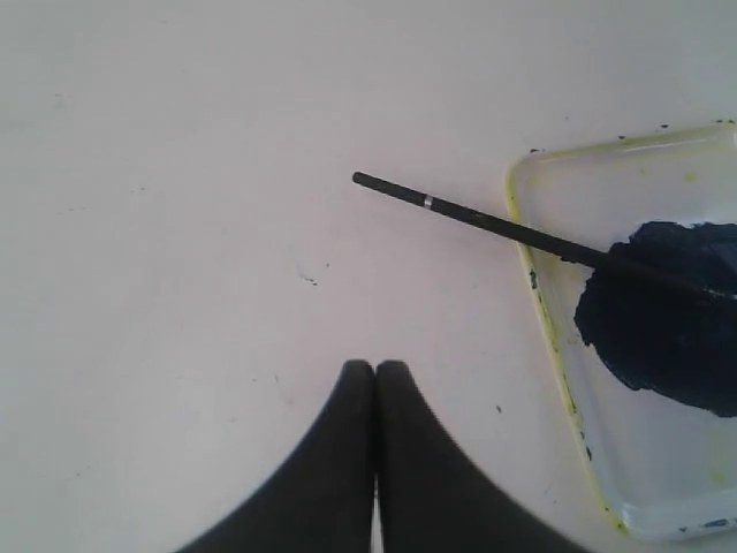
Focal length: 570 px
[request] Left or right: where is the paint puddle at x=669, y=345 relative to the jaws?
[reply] right
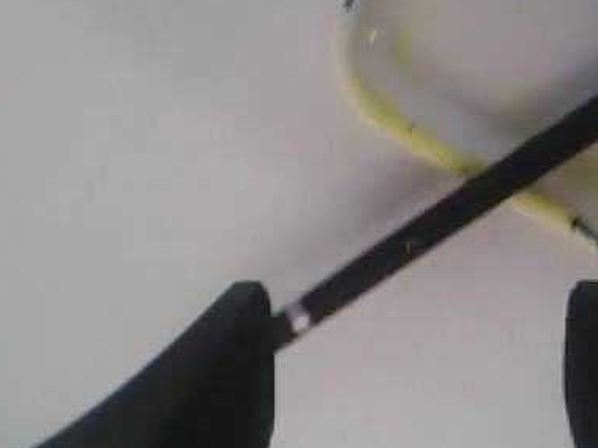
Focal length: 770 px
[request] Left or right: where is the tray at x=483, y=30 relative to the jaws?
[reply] right
